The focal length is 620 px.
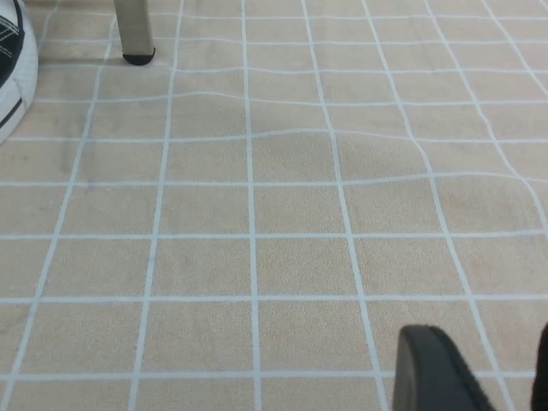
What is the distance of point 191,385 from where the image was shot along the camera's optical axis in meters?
0.254

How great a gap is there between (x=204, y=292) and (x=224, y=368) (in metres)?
0.044

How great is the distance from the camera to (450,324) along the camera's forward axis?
280 mm

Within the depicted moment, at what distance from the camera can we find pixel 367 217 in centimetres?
33.3

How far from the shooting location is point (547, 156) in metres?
0.377

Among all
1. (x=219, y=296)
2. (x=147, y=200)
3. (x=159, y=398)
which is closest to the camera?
(x=159, y=398)

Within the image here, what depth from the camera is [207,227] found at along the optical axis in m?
0.326

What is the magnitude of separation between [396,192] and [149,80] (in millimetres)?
198

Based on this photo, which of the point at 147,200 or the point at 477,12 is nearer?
the point at 147,200

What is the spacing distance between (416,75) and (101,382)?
0.999 feet

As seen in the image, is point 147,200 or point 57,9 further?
point 57,9

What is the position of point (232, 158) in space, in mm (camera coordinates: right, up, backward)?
(-25, 28, -372)

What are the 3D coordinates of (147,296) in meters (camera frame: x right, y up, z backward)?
(-0.060, -0.043, -0.290)

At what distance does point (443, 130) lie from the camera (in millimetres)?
396

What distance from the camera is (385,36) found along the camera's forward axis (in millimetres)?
488

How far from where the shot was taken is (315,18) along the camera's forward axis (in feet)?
1.677

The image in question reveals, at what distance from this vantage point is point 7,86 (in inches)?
14.76

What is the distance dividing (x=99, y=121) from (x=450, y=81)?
24.0 centimetres

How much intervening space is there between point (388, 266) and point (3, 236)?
198mm

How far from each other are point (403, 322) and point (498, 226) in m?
0.087

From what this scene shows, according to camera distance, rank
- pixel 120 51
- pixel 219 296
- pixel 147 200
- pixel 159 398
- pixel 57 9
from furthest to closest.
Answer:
1. pixel 57 9
2. pixel 120 51
3. pixel 147 200
4. pixel 219 296
5. pixel 159 398

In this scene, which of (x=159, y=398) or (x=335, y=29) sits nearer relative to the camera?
(x=159, y=398)

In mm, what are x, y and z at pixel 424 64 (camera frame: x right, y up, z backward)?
(107, 101, -457)
